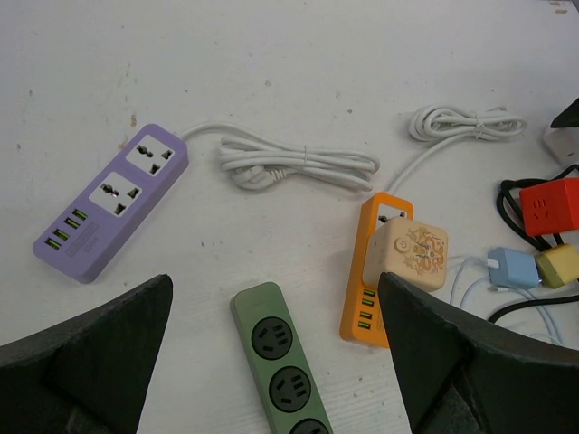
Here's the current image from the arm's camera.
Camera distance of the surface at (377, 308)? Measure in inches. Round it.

13 inches.

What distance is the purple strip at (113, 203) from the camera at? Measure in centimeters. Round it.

31 centimeters.

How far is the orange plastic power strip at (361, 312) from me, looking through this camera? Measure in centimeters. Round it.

33 centimeters.

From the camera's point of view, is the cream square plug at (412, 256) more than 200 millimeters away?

Yes.

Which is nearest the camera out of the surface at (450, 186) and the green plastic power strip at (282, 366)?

The green plastic power strip at (282, 366).

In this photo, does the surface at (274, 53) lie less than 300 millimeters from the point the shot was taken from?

No.

